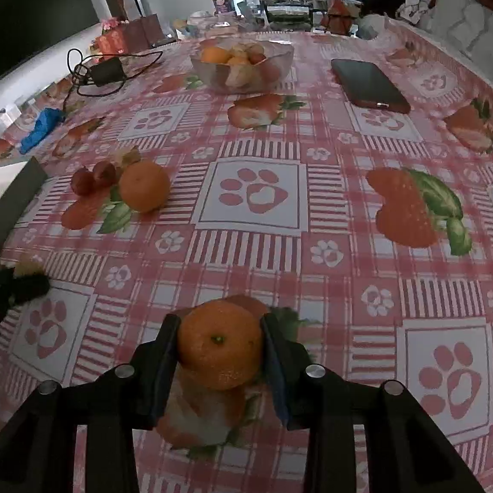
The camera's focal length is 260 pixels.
width of the orange at <144, 181>: 35 mm
lens-to-blue cloth at <49, 117> distance: 347 mm
lens-to-red fruit at <83, 179> distance: 205 mm
camera proximity the dark phone at <368, 88> vs the orange at <144, 181>: the orange
